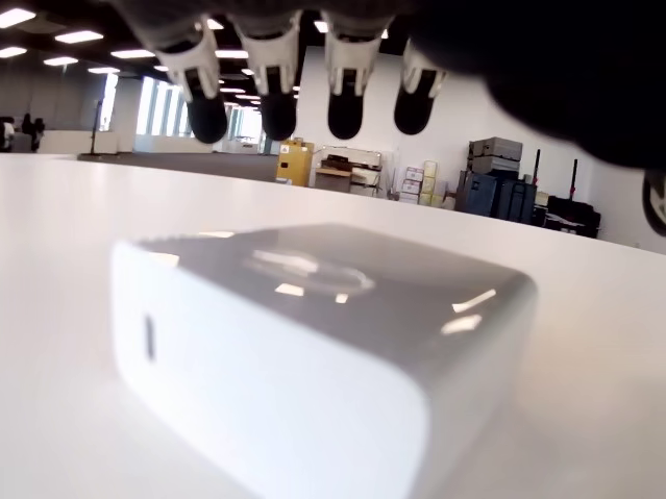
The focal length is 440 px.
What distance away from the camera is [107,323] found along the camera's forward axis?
0.103m

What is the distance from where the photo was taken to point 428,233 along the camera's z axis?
323mm

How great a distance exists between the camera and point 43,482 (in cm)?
4.3

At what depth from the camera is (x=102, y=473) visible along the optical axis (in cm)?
5.0

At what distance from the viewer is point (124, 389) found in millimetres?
75

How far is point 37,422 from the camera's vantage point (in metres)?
0.056

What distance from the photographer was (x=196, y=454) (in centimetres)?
6.2
